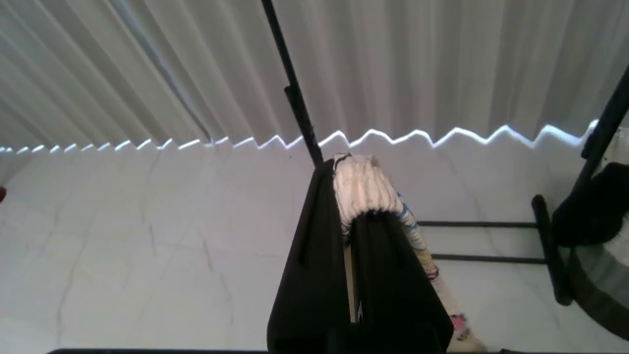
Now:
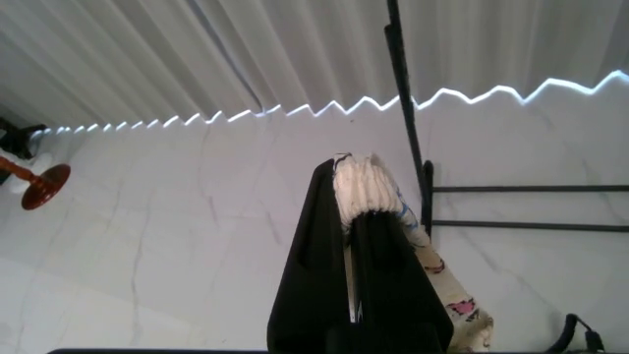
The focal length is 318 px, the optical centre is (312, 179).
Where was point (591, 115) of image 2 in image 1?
[485, 161]
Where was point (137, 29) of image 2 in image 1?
[88, 60]
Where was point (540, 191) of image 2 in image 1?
[441, 225]
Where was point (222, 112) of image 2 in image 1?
[173, 140]
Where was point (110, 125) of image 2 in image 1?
[58, 146]
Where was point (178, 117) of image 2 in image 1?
[130, 142]
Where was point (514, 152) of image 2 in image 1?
[424, 190]
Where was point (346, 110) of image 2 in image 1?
[286, 145]
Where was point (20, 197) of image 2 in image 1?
out of view
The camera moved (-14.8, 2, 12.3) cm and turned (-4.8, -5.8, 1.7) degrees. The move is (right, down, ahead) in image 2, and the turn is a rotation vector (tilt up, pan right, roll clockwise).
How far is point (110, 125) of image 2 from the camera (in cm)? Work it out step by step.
Same point in image 1: (58, 146)
Lens distortion: small
Without the rotation = (58, 146) rotated by (4.8, 5.8, -1.7) degrees = (103, 129)
Disparity in x = 103 - 110 = -7 px, too small to triangulate
Depth ≈ 237.1 cm
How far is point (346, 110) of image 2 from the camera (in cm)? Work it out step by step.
Same point in image 1: (286, 145)
Lens distortion: small
Without the rotation = (286, 145) rotated by (4.8, 5.8, -1.7) degrees = (317, 118)
Disparity in x = 317 - 346 = -29 px
Pixels from centre = 317 - 312 = 5 px
Depth = (focal length * move right - pixels from centre * move ahead) / disparity = (318 * (-14.8) - 5 * 12.3) / (-29) = (-4706.4 - 61.5) / (-29) = -4767.9 / (-29) = 164.4 cm
